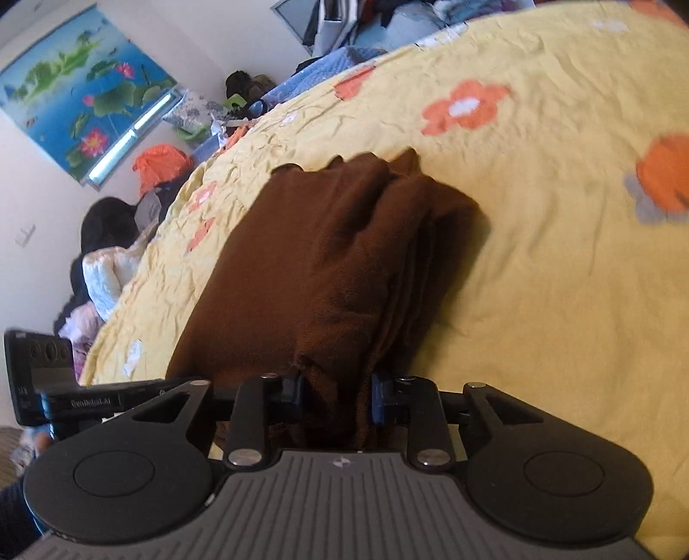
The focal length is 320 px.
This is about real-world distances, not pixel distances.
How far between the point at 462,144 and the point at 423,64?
248mm

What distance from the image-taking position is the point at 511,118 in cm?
20.3

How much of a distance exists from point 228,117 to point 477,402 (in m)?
1.115

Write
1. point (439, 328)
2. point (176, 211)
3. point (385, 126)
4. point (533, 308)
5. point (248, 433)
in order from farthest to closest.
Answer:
point (176, 211), point (385, 126), point (439, 328), point (533, 308), point (248, 433)

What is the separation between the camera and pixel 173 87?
2000 millimetres

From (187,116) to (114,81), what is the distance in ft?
2.458

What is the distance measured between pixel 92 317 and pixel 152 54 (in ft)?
8.046

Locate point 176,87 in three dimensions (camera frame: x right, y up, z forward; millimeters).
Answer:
(-1365, 1684, 2015)

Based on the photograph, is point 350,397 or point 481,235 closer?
point 350,397

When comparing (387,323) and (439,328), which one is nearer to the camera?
(387,323)

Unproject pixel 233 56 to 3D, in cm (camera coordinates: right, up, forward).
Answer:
(-97.2, 211.8, 221.3)

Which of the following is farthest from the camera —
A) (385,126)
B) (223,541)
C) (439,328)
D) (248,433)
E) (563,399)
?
(385,126)

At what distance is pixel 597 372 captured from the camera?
0.099m

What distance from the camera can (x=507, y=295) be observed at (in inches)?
5.68

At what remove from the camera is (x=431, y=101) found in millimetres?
287

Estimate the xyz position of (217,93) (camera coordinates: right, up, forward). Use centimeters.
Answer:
(-110.7, 177.5, 234.0)

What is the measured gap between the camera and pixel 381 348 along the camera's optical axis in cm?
13.1

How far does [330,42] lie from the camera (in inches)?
56.66

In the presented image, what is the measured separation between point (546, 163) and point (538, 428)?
0.576 feet

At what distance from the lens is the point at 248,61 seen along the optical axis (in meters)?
2.254

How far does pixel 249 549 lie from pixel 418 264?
0.473 feet

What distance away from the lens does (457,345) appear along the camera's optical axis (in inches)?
5.87

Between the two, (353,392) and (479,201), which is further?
(479,201)
